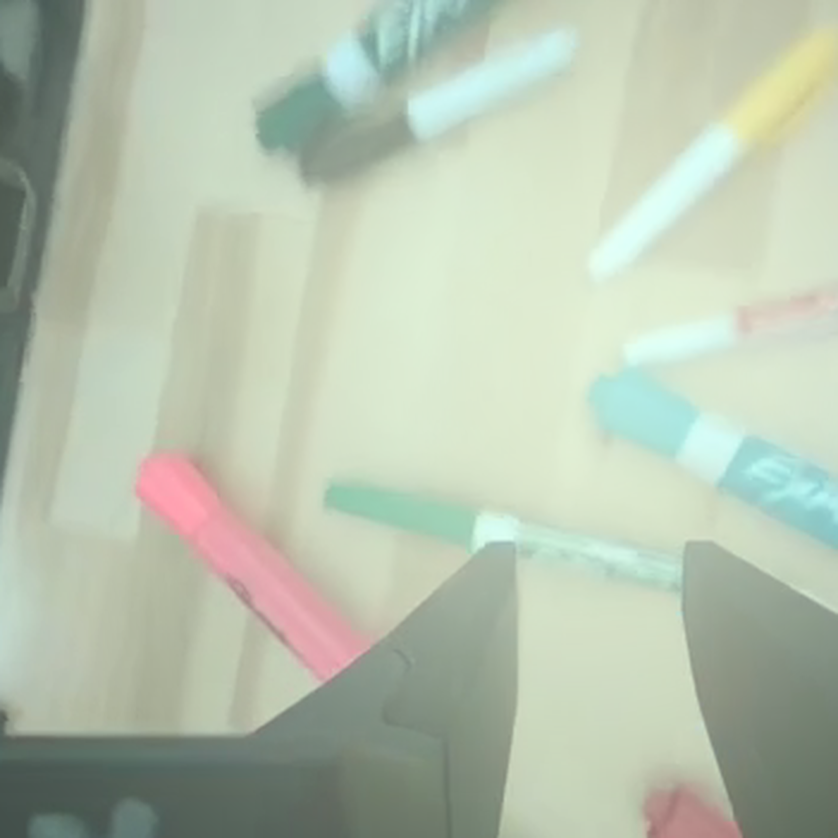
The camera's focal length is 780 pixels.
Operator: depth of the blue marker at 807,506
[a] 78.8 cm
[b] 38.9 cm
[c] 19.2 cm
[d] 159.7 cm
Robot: c
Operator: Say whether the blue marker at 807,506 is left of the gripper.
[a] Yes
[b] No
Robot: b
